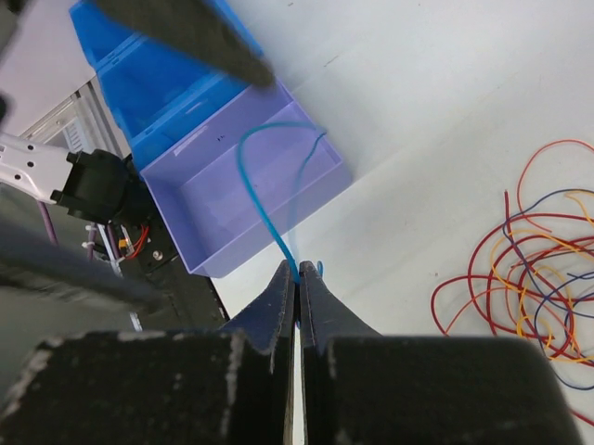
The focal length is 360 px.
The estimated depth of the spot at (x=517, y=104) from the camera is 17.1 inches.
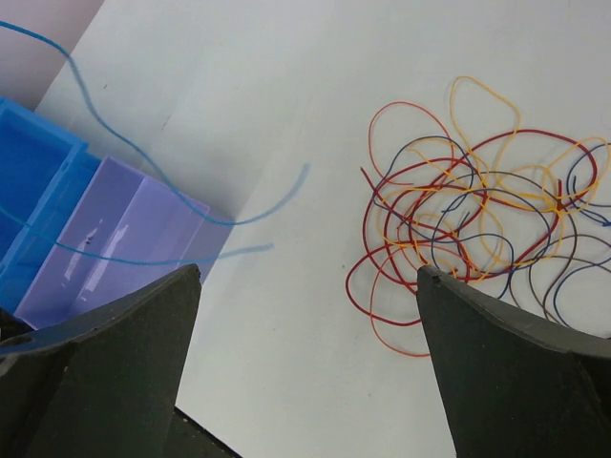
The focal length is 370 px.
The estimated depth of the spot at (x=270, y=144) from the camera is 19.7 inches.
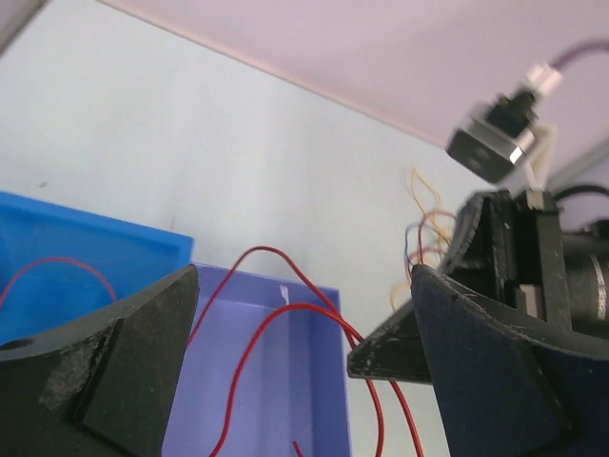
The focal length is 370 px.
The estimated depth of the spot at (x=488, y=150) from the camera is 8.5 inches.
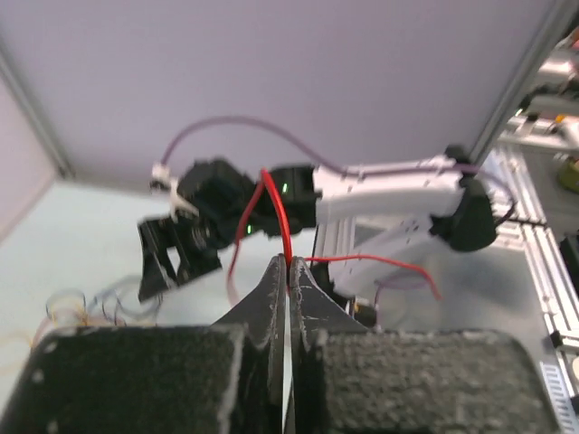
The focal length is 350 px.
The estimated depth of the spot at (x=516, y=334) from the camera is 28.3 inches.
